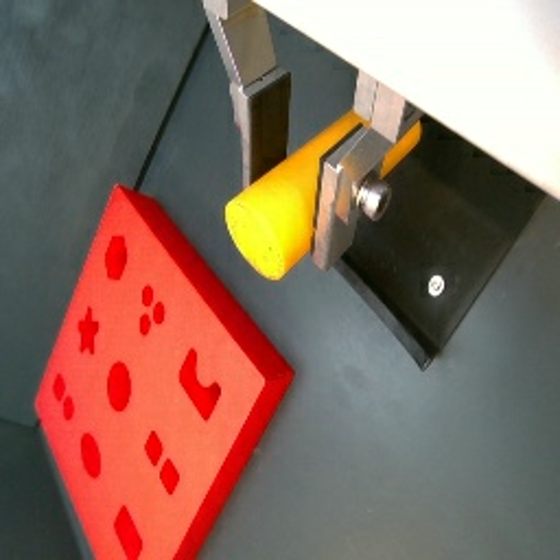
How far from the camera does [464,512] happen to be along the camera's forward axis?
227mm

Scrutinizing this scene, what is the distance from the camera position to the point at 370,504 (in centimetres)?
25.7

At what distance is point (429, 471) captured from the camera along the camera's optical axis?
0.783ft

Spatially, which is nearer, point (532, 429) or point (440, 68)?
point (440, 68)

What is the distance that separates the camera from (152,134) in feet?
1.269

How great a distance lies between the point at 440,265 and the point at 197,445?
21.2 cm

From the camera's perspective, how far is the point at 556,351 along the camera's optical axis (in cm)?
20.9

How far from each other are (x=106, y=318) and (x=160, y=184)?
127mm

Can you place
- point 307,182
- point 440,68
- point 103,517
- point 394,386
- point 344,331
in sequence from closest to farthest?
point 440,68, point 307,182, point 394,386, point 344,331, point 103,517

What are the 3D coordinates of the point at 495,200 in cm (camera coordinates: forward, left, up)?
(21.5, -14.1, 3.9)

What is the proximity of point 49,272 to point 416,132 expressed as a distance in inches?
16.77

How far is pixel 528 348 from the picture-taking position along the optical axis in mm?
215

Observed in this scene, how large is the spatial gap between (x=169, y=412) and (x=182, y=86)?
0.265 metres

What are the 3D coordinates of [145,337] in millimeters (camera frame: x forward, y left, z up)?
(316, 118, -39)

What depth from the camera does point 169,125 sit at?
1.280 ft

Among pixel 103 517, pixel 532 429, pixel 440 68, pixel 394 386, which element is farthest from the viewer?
pixel 103 517

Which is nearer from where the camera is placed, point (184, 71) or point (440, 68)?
point (440, 68)

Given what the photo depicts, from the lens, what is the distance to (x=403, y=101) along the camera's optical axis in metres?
0.098

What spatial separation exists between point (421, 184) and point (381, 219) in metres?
0.033

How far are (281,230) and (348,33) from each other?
6.9 centimetres

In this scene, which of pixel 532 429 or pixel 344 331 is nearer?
pixel 532 429

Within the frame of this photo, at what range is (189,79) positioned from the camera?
379mm

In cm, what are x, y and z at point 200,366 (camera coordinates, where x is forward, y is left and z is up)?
(28.3, 6.0, -5.2)
